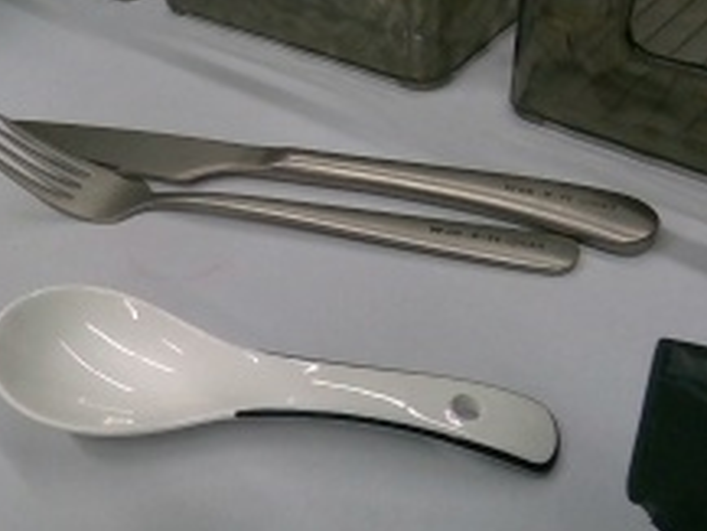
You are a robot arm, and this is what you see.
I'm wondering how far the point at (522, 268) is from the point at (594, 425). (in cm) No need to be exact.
Around 5 cm, point to point.
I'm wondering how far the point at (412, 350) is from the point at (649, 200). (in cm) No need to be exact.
Around 8 cm, point to point.
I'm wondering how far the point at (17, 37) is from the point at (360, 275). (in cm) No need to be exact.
Around 24 cm, point to point.
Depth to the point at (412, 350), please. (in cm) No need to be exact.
18 cm from the camera.
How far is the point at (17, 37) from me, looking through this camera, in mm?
About 327 mm from the camera.
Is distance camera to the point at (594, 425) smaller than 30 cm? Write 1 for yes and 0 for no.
1
